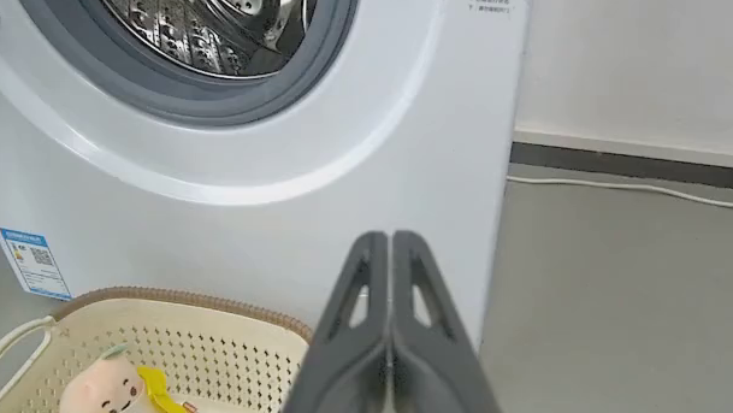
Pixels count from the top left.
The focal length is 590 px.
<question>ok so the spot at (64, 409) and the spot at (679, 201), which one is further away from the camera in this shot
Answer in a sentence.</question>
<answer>Between the spot at (679, 201) and the spot at (64, 409), the one that lies farther from the camera is the spot at (679, 201).</answer>
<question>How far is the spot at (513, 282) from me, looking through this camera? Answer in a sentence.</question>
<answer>The spot at (513, 282) lies at roughly 0.848 m from the camera.</answer>
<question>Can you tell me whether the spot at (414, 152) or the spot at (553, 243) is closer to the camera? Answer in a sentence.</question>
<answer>Of the spot at (553, 243) and the spot at (414, 152), the one nearer the lens is the spot at (414, 152).</answer>
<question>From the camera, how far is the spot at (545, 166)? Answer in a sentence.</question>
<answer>The distance from the camera to the spot at (545, 166) is 1.075 m.</answer>
